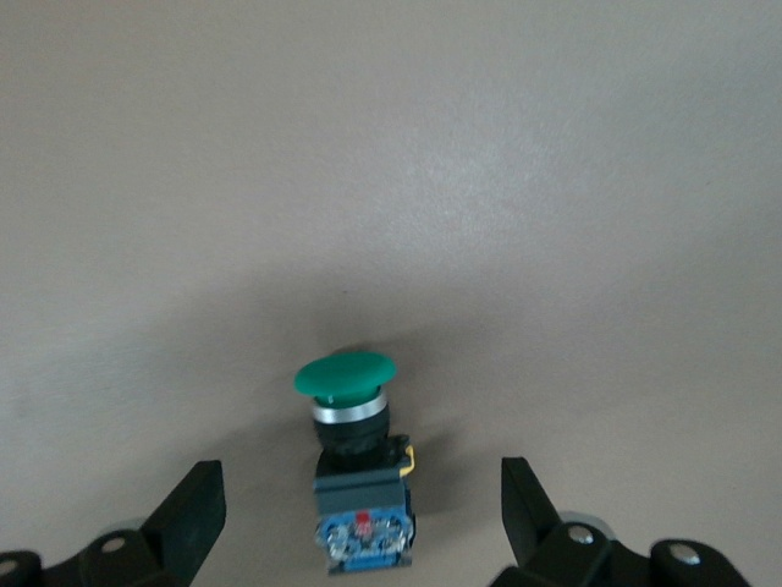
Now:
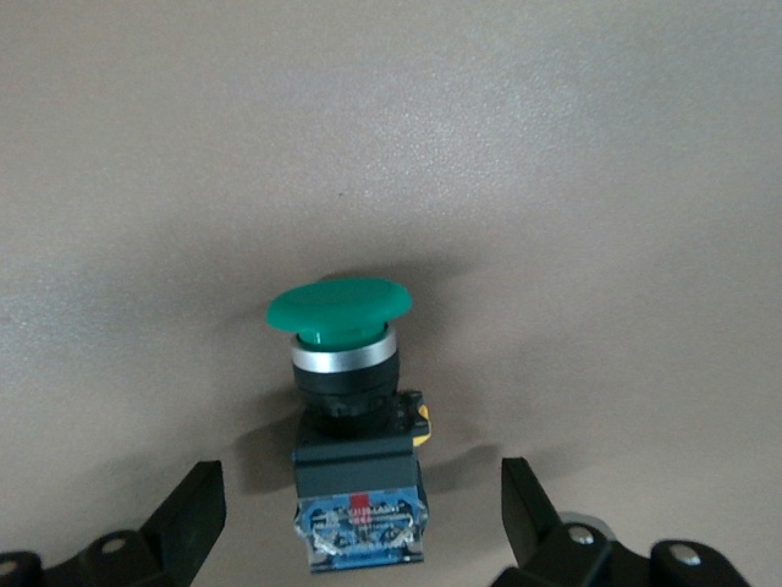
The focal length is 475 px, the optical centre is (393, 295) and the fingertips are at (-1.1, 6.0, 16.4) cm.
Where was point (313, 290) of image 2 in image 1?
[327, 363]
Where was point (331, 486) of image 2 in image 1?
[342, 506]
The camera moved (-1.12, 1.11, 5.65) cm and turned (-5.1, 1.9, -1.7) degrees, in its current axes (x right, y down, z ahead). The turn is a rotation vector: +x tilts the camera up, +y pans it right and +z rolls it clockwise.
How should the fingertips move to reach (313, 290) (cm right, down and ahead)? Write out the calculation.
In image 1: (327, 363)
Lens distortion: small
Corrected for the turn = (327, 363) rotated by (5.1, -1.9, 1.7) degrees = (310, 318)
Parallax in y = 318 - 290 = 28 px
Pixels from centre = 318 - 295 = 23 px
Depth = (focal length * move down - pixels from centre * move ahead) / parallax = (475 * 1.11 - 23 * 5.65) / 28 = (527.25 - 129.95) / 28 = 397.3 / 28 = 14.2 cm
Right of the camera = (x - centre x) * depth / focal length = (313 - 393) * 14.2 / 475 = -2.4 cm
Down from the camera = (y - centre y) * depth / focal length = (290 - 295) * 14.2 / 475 = -0.1 cm
From the fingertips = (right, down, depth) - fingertips = (-2.4, -0.1, 14.2) - (-1.1, 6.0, 16.4) = (-1.3, -6.1, -2.2) cm
Between the fingers? no
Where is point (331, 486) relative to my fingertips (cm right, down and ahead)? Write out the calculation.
In image 1: (342, 506)
Lens distortion: small
Corrected for the turn = (342, 506) rotated by (5.1, -1.9, 1.7) degrees = (323, 456)
Parallax in y = 456 - 486 = -30 px
Pixels from centre = 456 - 295 = 161 px
Depth = (focal length * move down - pixels from centre * move ahead) / parallax = (475 * 1.11 - 161 * 5.65) / (-30) = (527.25 - 909.65) / (-30) = -382.4 / (-30) = 12.7 cm
Right of the camera = (x - centre x) * depth / focal length = (331 - 393) * 12.7 / 475 = -1.7 cm
Down from the camera = (y - centre y) * depth / focal length = (486 - 295) * 12.7 / 475 = 5.1 cm
From the fingertips = (right, down, depth) - fingertips = (-1.7, 5.1, 12.7) - (-1.1, 6.0, 16.4) = (-0.6, -0.9, -3.7) cm
Between the fingers? maybe
